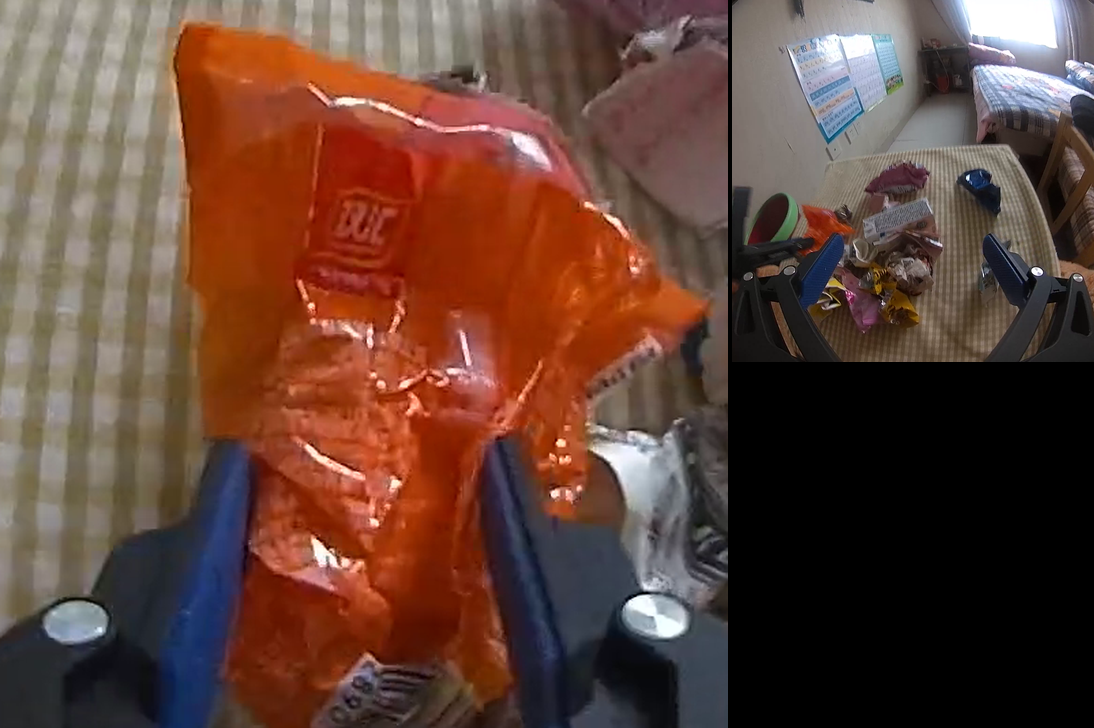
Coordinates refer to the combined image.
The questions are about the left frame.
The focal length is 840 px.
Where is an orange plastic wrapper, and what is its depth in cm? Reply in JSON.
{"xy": [376, 269], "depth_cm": 13.6}
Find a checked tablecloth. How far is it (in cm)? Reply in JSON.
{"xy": [49, 50], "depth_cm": 20.8}
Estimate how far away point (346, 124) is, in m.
0.13
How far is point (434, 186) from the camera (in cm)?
13.6
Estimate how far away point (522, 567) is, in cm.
8.8
